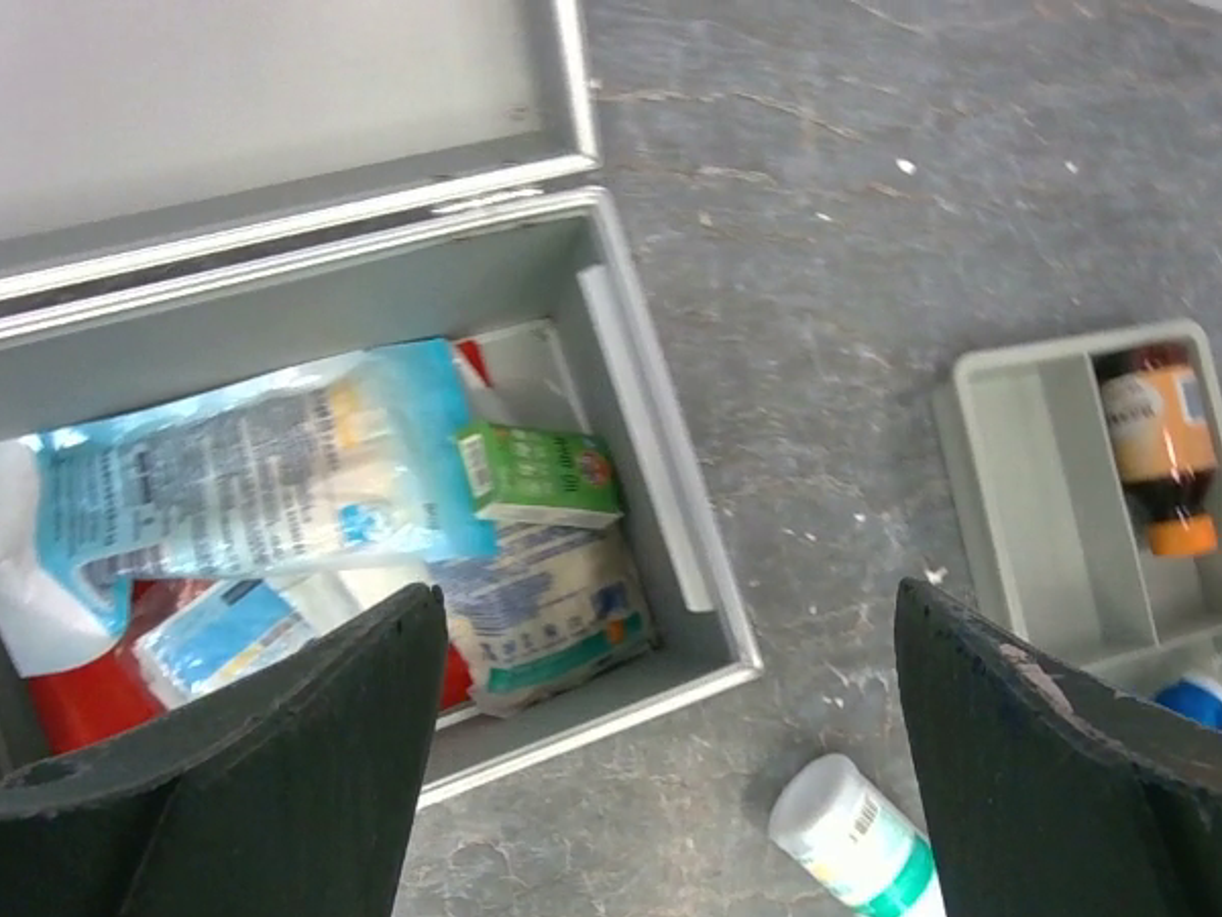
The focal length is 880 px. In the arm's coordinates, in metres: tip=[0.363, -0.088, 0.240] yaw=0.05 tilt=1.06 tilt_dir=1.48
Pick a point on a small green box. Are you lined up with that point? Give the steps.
Small green box: at (540, 473)
Spot straight below the gripper: (548, 622)
Gap right in the image ≈ -0.004 m
Gap up in the image ≈ 0.053 m
Image right, in the arm's axes = (cos(yaw), sin(yaw)) = (cos(0.05), sin(0.05)) = (0.999, 0.050)
Image up, in the arm's axes = (-sin(yaw), cos(yaw)) = (-0.050, 0.999)
Move = gap right × image right + gap up × image up = -0.004 × (0.999, 0.050) + 0.053 × (-0.050, 0.999) = (-0.007, 0.053) m
New position = tip + move = (0.363, -0.088) + (-0.007, 0.053) = (0.356, -0.035) m
Distance to move = √((-0.007)² + 0.053²) = 0.053 m
Lined up (within 0.02 m)? 0.053 ≥ 0.02, so no
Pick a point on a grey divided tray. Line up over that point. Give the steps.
Grey divided tray: at (1123, 610)
Spot straight below the gripper: (548, 622)
Gap right in the image ≈ 0.283 m
Gap up in the image ≈ 0.004 m
Image right, in the arm's axes = (cos(yaw), sin(yaw)) = (cos(0.05), sin(0.05)) = (0.999, 0.050)
Image up, in the arm's axes = (-sin(yaw), cos(yaw)) = (-0.050, 0.999)
Move = gap right × image right + gap up × image up = 0.283 × (0.999, 0.050) + 0.004 × (-0.050, 0.999) = (0.283, 0.018) m
New position = tip + move = (0.363, -0.088) + (0.283, 0.018) = (0.646, -0.070) m
Distance to move = √(0.283² + 0.018²) = 0.284 m
Already lined up (within 0.02 m)? 0.284 ≥ 0.02, so no
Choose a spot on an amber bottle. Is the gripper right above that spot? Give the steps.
Amber bottle: at (1151, 396)
Spot straight below the gripper: (548, 622)
Gap right in the image ≈ 0.277 m
Gap up in the image ≈ 0.102 m
Image right, in the arm's axes = (cos(yaw), sin(yaw)) = (cos(0.05), sin(0.05)) = (0.999, 0.050)
Image up, in the arm's axes = (-sin(yaw), cos(yaw)) = (-0.050, 0.999)
Move = gap right × image right + gap up × image up = 0.277 × (0.999, 0.050) + 0.102 × (-0.050, 0.999) = (0.272, 0.116) m
New position = tip + move = (0.363, -0.088) + (0.272, 0.116) = (0.635, 0.028) m
Distance to move = √(0.272² + 0.116²) = 0.296 m
Lined up (within 0.02 m)? 0.296 ≥ 0.02, so no
